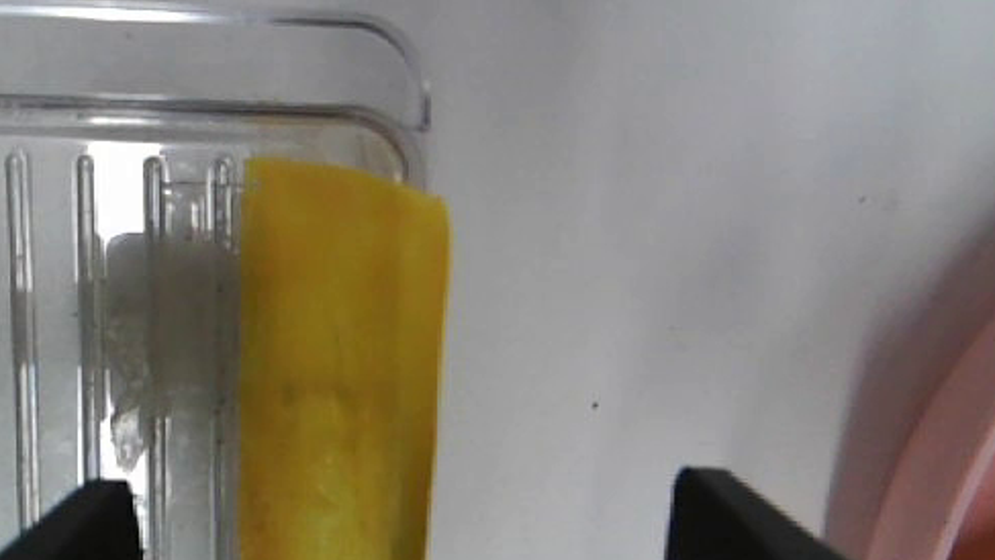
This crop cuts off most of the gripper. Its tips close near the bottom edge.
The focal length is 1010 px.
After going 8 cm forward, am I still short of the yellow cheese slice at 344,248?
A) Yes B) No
B
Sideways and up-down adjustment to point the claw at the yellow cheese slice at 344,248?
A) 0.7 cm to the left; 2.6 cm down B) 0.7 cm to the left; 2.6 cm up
B
